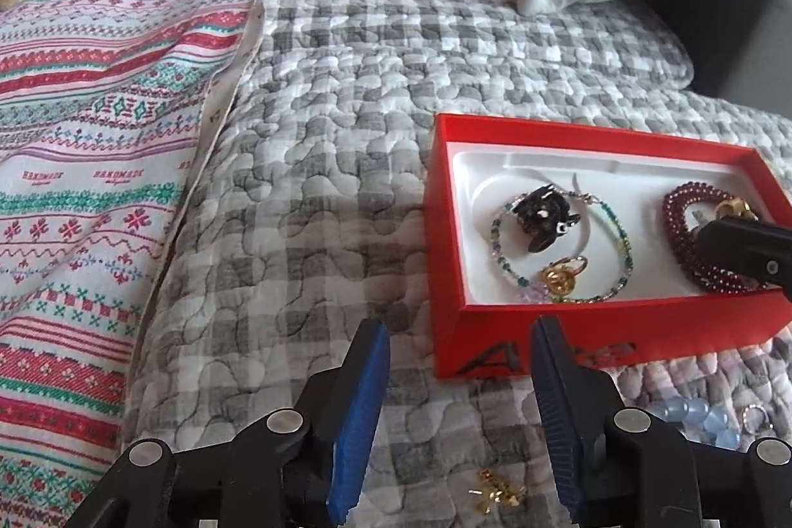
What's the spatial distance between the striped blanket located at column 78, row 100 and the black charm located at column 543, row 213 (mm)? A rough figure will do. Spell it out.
three hundred eighty-six millimetres
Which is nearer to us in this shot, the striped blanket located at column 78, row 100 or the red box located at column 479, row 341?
the red box
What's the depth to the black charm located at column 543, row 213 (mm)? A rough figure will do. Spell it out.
one hundred eighty-three millimetres
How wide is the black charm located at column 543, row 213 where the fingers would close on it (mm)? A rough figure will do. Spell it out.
twenty-one millimetres
